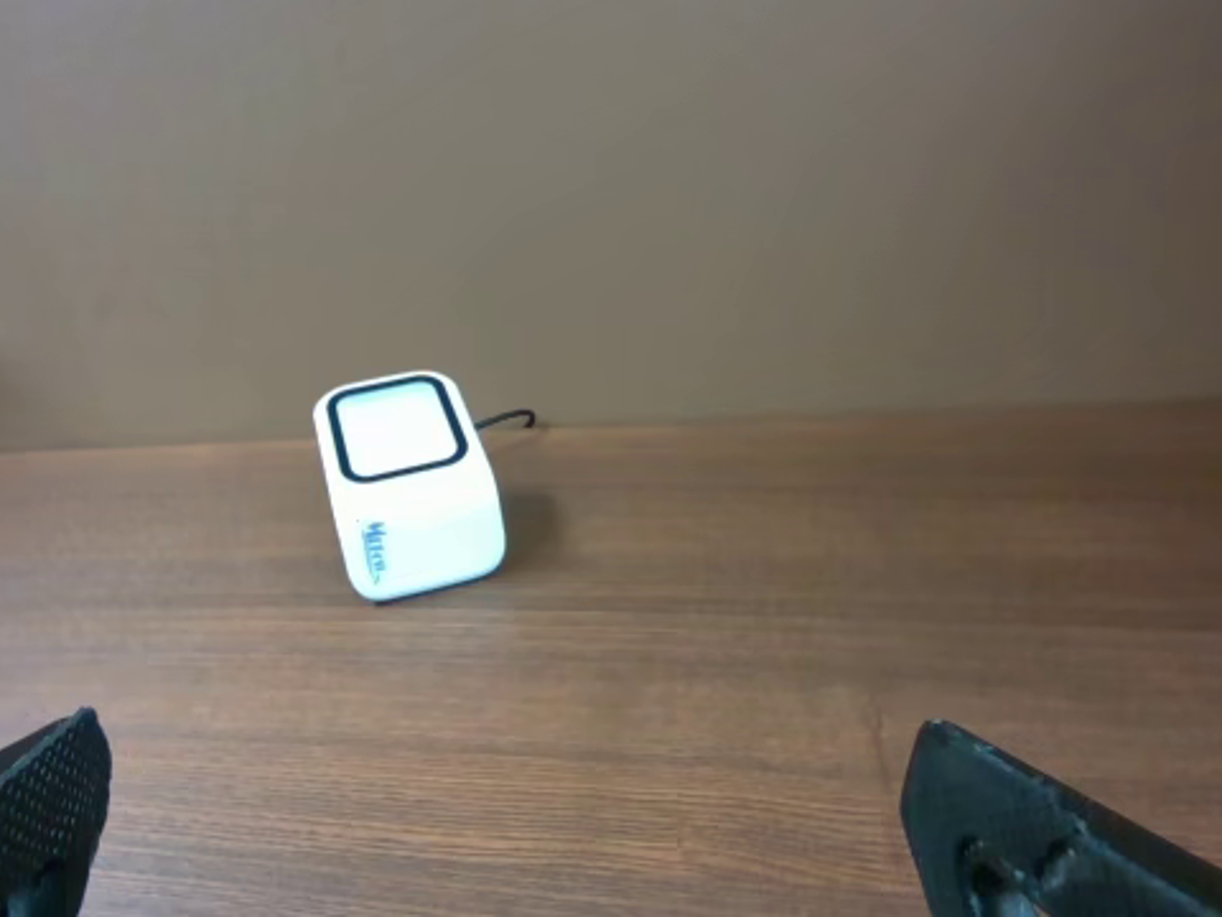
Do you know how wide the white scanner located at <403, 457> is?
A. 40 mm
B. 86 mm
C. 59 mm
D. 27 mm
B
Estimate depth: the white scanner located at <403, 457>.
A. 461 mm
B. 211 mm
A
